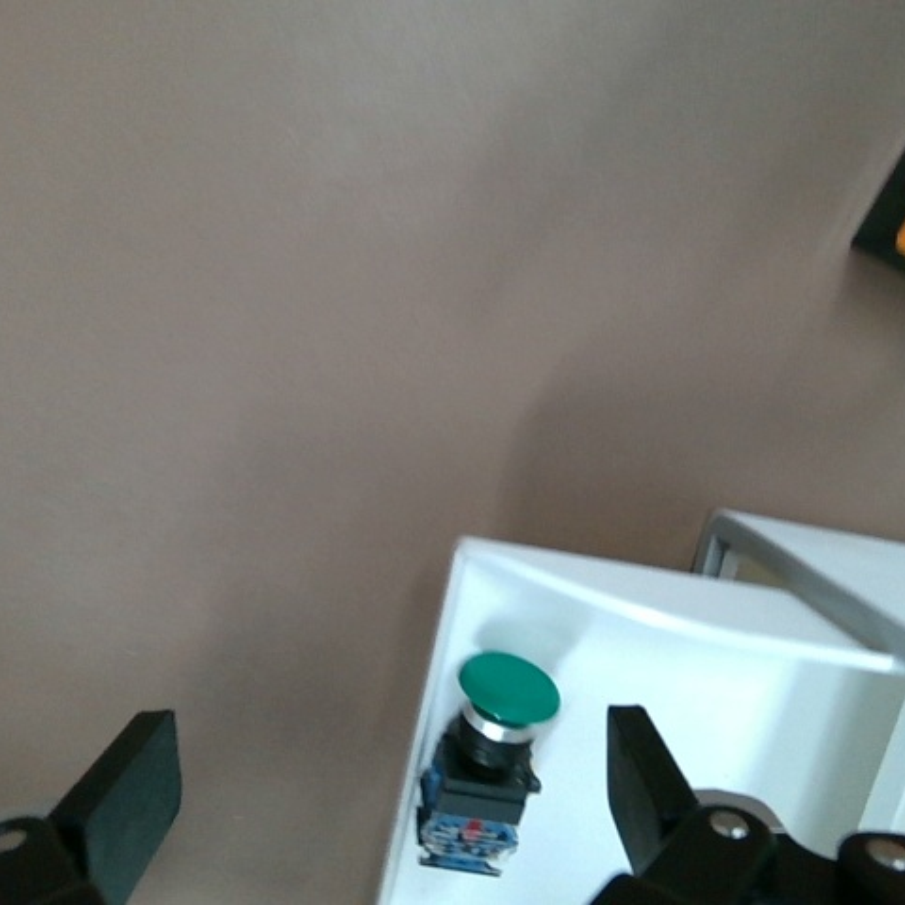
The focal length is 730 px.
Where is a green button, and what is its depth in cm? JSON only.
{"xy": [513, 692], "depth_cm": 25.1}
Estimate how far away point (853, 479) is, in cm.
35.8
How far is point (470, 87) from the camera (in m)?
0.304
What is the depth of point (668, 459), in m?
0.349
